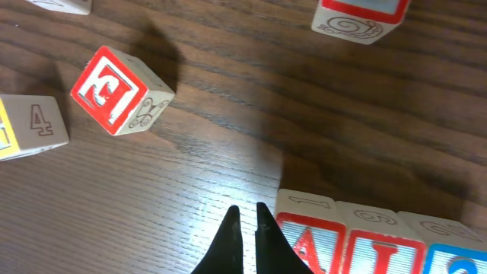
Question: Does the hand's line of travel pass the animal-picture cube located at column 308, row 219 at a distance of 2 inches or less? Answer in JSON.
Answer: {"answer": true}

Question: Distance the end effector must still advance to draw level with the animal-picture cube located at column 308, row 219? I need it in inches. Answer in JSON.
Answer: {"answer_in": 0.3}

